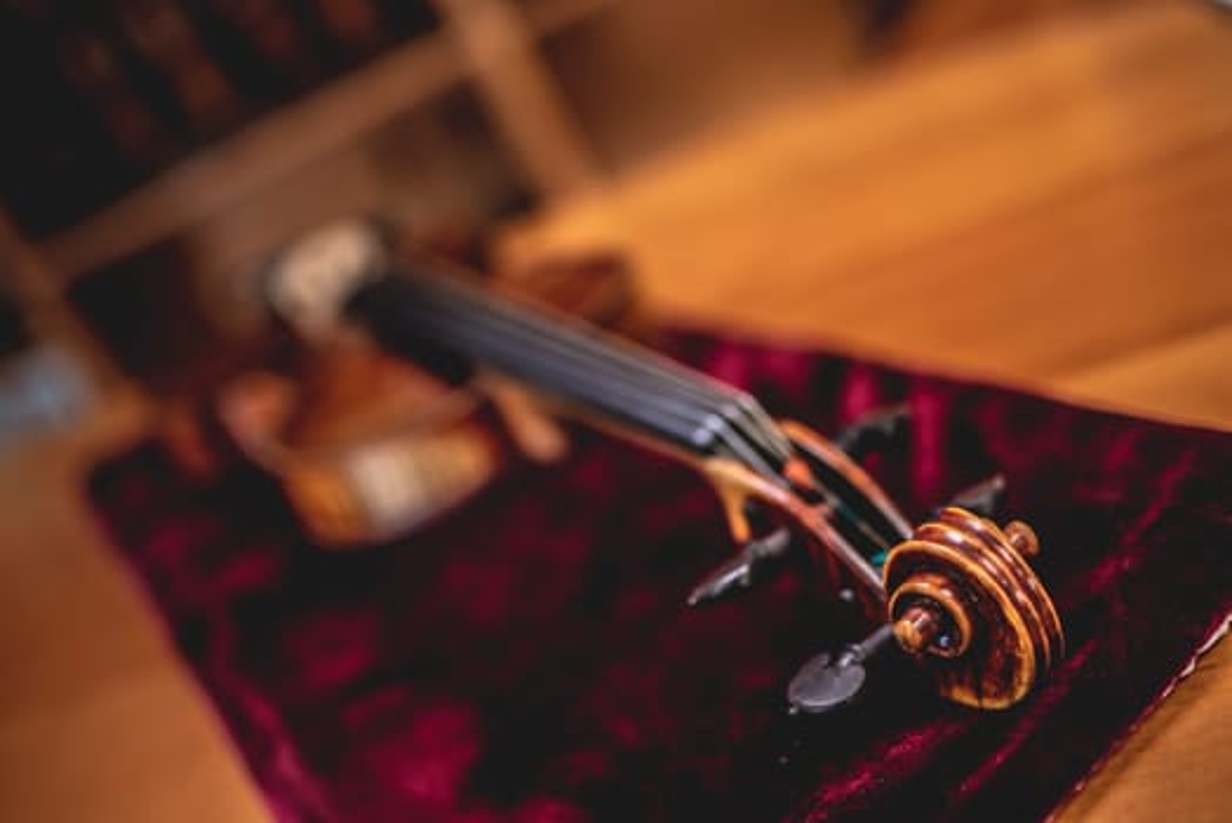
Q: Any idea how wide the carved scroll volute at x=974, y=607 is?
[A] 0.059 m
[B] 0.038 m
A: [B]
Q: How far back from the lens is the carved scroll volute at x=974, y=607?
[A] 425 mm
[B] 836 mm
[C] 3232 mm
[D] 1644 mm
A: [A]
